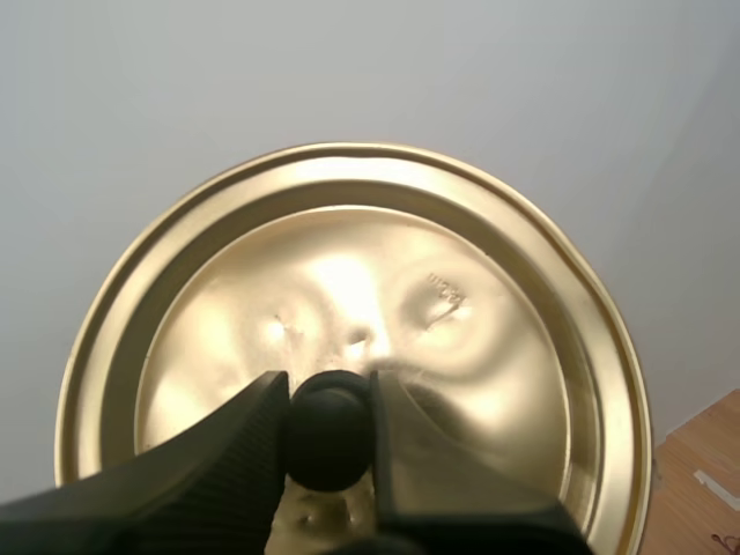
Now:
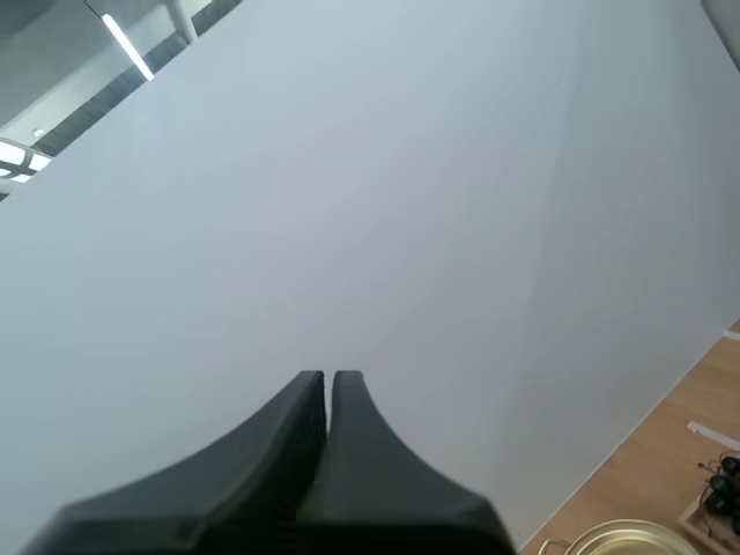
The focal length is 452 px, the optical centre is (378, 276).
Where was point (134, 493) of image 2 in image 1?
on the gripper
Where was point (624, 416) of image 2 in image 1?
hidden
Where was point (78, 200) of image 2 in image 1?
out of view
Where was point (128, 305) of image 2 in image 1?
[36, 239]
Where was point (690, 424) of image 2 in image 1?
[698, 473]
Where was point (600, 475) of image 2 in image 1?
hidden
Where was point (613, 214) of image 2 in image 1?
[700, 227]
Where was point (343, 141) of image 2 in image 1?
[407, 52]
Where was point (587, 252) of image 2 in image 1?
[656, 268]
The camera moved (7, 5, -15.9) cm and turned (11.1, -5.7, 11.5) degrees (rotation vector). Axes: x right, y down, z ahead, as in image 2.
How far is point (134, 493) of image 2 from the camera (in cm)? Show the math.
Same point in image 1: it moves with the camera, so can't triangulate
Depth by eye ≈ 5.6 cm
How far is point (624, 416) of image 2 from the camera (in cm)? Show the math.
Same point in image 1: hidden, so can't triangulate
Depth by eye ≈ 68.1 cm
